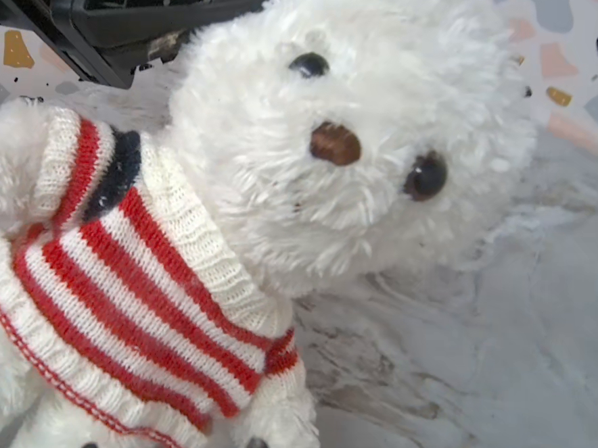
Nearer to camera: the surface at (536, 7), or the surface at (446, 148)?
the surface at (446, 148)
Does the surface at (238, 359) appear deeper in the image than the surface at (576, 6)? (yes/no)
no
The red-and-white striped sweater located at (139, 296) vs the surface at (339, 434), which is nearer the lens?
the red-and-white striped sweater located at (139, 296)
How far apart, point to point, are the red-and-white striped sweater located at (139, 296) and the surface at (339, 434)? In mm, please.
about 188 millimeters
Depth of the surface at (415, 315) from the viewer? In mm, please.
about 380 millimeters
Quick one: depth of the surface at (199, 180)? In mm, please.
about 165 millimeters
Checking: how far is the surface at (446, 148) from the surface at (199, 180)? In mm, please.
about 82 millimeters
